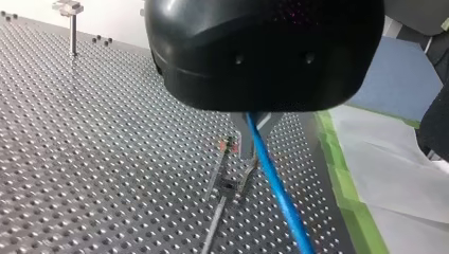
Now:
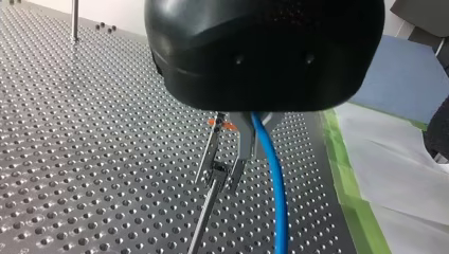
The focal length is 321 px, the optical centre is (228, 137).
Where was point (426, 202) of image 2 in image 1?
[421, 201]
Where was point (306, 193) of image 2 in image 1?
[306, 198]
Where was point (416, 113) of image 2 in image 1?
[408, 111]
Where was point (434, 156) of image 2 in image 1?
[427, 153]
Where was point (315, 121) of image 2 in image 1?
[311, 125]
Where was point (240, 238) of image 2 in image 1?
[246, 246]
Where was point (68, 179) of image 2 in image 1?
[80, 197]
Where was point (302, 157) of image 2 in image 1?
[301, 162]
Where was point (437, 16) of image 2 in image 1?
[426, 15]
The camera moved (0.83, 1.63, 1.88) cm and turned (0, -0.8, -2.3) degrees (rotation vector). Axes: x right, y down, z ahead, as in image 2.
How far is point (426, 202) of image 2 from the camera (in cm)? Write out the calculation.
In image 1: (421, 201)
Lens distortion: small
Corrected for the turn = (421, 201) rotated by (0, 0.8, 2.3) degrees = (424, 209)
Shift in y = 209 − 202 = 7 px, too small to triangulate
Estimated depth ≈ 54.1 cm
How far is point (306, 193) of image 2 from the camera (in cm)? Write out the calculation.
In image 1: (306, 198)
Lens distortion: small
Corrected for the turn = (306, 198) rotated by (0, 0.8, 2.3) degrees = (308, 201)
Shift in y = 201 − 193 = 8 px, too small to triangulate
Estimated depth ≈ 45.9 cm
